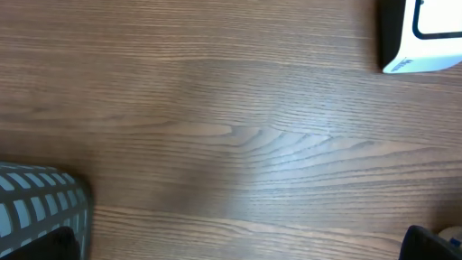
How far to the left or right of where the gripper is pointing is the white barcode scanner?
22.7 cm to the right
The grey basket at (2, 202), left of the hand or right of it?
left
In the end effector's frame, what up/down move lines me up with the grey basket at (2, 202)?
5.7 cm down
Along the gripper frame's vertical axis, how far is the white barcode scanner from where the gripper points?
6.4 cm up
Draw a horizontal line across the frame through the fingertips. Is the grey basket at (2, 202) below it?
no
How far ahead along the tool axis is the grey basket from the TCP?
9.4 cm
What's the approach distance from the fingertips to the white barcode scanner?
27.1 cm
